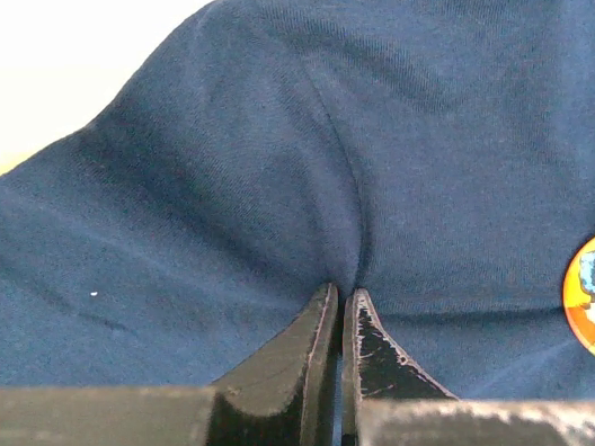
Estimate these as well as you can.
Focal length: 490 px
To line up with the clothing at [443, 105], the gripper must shift right.
In the gripper's forward direction, the gap from the tips to the clothing at [443, 105] measures 0.9 in.
